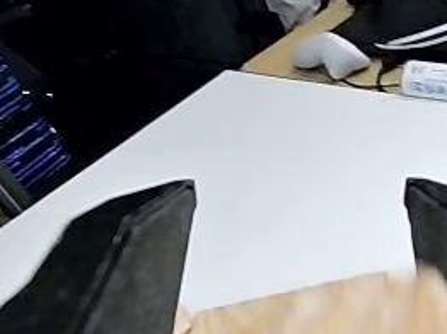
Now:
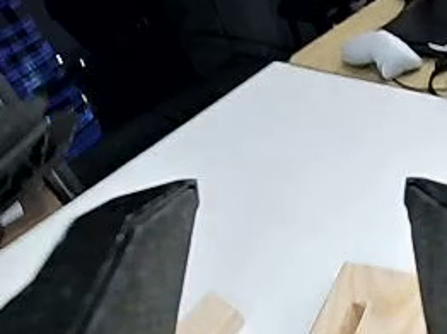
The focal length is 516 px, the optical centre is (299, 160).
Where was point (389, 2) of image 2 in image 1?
[339, 9]
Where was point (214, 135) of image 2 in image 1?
[165, 146]
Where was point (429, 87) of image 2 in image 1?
[377, 85]
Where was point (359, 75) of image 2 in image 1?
[309, 78]
